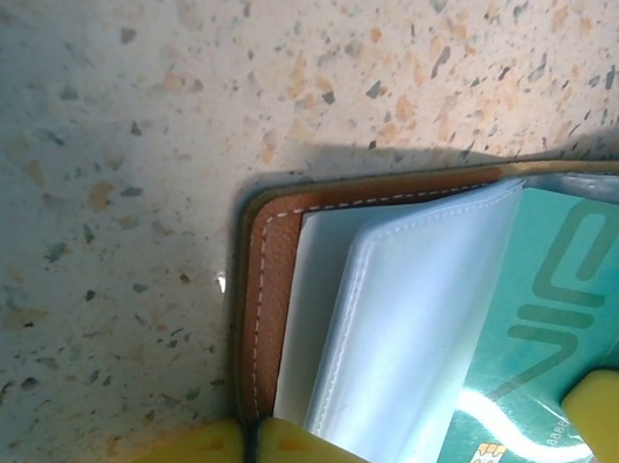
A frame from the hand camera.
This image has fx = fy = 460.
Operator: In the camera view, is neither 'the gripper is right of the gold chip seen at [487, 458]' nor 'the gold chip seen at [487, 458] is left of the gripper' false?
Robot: no
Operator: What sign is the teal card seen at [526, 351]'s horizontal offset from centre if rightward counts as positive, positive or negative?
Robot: positive
